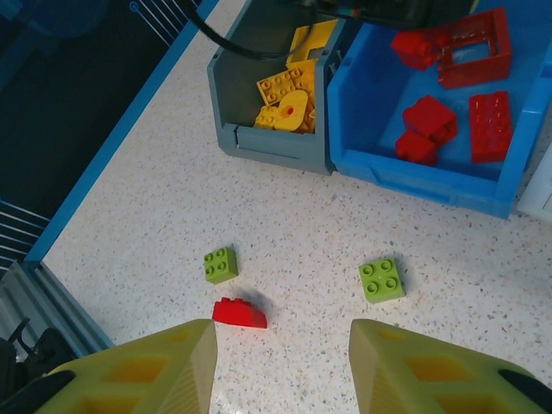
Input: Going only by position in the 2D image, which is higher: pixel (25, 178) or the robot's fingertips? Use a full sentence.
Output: Pixel (25, 178) is higher in the 2D image.
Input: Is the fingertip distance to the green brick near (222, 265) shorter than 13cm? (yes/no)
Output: No
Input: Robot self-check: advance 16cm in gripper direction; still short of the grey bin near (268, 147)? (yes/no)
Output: Yes
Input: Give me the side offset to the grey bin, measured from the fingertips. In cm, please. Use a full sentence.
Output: Laterally, the grey bin lies away from the gripper tips by 1.2cm left.
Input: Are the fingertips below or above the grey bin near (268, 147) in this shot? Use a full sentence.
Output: The fingertips appear below the grey bin near (268, 147) in the shot.
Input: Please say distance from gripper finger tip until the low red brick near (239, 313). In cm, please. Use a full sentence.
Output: From the end effector fingertips to the low red brick near (239, 313) it is 24.6cm.
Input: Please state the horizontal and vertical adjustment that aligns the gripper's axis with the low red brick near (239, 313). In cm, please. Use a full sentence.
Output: In the gripper frame, pointing the fingers straight at the low red brick near (239, 313) calls for a shift of 3.9cm left and 16.2cm down.
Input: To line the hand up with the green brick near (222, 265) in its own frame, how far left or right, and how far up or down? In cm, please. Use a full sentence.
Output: The alignment correction needed for the green brick near (222, 265) in the gripper's frame is 6.4cm left and 14.8cm down.
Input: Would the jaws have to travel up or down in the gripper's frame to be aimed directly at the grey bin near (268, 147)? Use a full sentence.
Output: To aim directly at the grey bin near (268, 147), the end effector must shift, in its own frame, down.
